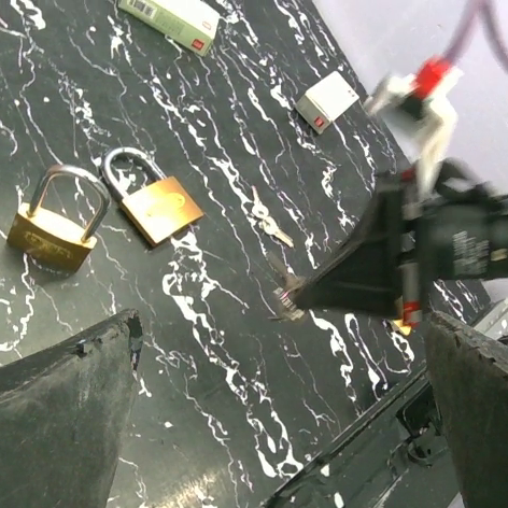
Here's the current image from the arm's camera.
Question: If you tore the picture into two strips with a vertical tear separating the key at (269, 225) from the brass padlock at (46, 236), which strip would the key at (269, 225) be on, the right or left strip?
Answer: right

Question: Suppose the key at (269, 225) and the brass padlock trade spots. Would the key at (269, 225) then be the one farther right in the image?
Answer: no

